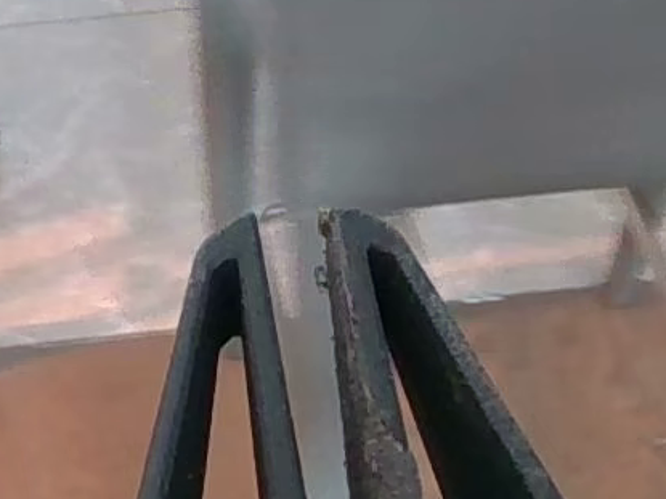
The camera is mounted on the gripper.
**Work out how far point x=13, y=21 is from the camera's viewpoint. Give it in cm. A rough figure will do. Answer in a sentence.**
The camera sees point x=13, y=21 at a depth of 143 cm.

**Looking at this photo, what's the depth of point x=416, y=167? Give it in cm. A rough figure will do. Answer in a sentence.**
Seen from the camera, point x=416, y=167 lies at a depth of 36 cm.

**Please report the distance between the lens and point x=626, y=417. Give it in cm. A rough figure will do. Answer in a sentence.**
Seen from the camera, point x=626, y=417 lies at a depth of 96 cm.

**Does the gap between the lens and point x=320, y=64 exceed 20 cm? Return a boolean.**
true

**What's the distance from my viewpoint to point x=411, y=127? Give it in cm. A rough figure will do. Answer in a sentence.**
Point x=411, y=127 sits 35 cm from the camera.

